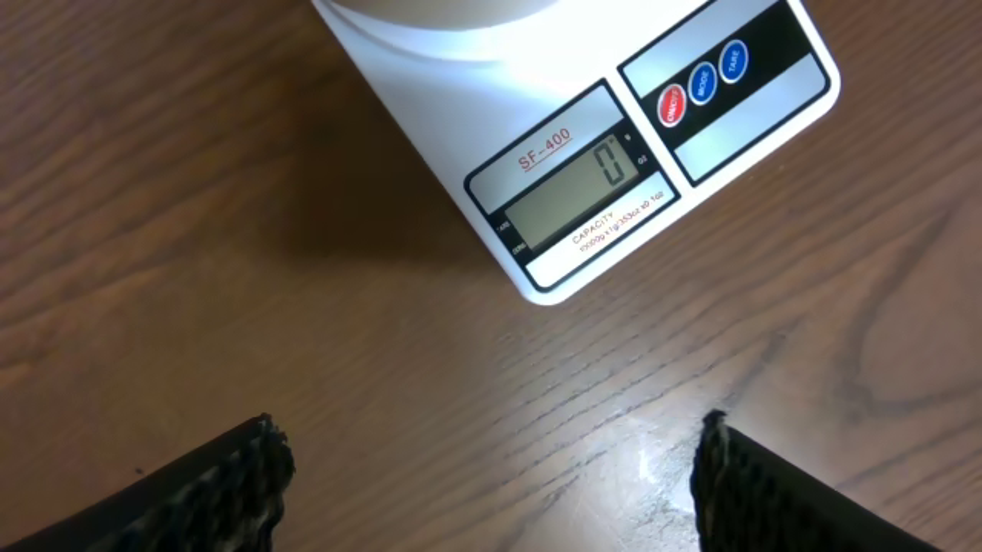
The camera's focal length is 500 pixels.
Prompt: What's the left-right and up-down distance between where the gripper is pointing and the scale at (614, 169)? (in centimeters) Reply in plain English.
Response: The planar move that aligns the end effector with the scale at (614, 169) is 4.7cm right and 2.4cm up.

Prompt: Along the approach direction, how far is the scale at (614, 169) past the fingertips? (in centimeters) Reply in plain English.
Response: To be level with the scale at (614, 169), the gripper must still advance 12.2cm.

